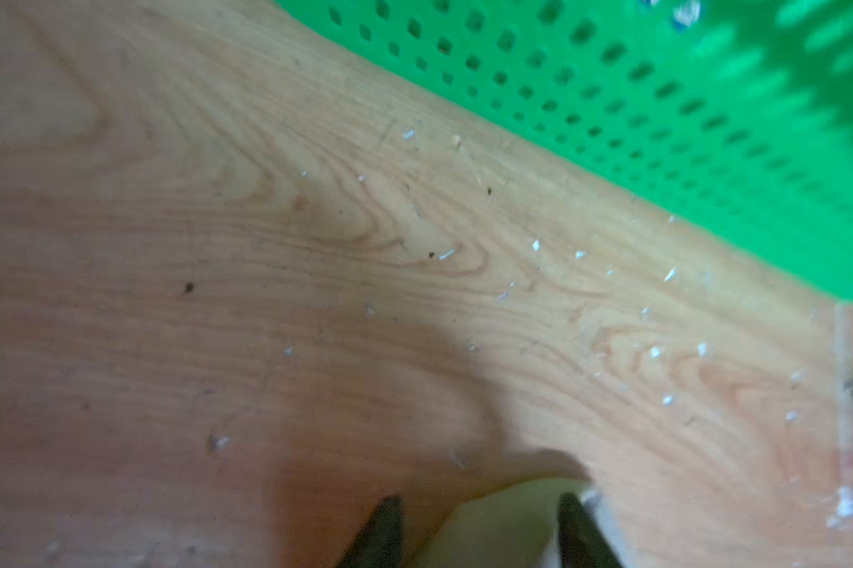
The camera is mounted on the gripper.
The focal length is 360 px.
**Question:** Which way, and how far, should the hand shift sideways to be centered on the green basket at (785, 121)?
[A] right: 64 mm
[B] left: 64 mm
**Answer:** [A]

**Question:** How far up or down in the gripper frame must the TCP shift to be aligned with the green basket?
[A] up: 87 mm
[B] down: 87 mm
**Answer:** [A]

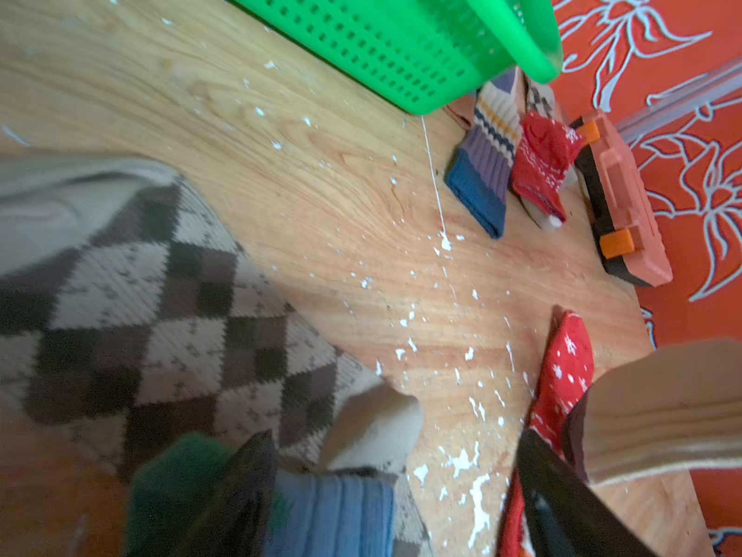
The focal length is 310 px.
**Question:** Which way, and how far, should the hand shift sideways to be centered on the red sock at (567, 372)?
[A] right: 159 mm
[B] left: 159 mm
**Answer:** [A]

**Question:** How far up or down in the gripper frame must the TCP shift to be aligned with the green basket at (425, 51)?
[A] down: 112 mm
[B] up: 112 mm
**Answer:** [B]

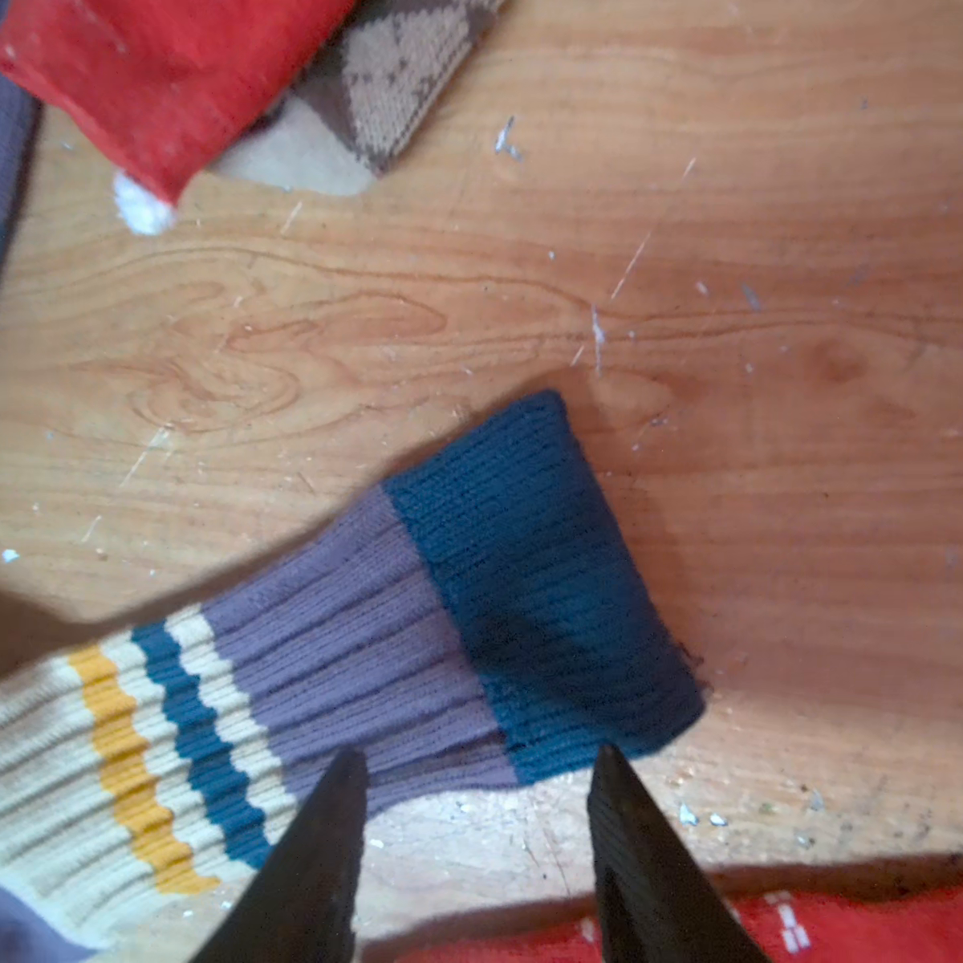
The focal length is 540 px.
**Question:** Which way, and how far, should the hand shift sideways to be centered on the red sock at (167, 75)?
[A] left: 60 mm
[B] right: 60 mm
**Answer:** [A]

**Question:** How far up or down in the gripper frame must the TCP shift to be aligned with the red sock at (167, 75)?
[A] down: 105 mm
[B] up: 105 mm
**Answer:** [B]

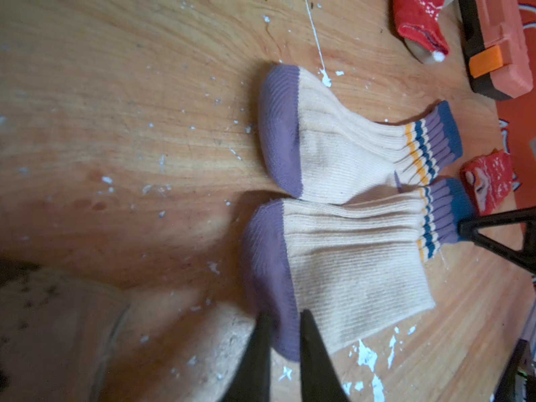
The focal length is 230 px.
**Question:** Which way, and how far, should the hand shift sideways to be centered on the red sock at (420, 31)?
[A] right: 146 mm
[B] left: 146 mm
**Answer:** [A]

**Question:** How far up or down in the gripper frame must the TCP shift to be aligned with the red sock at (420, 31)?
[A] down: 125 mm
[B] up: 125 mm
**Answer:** [B]

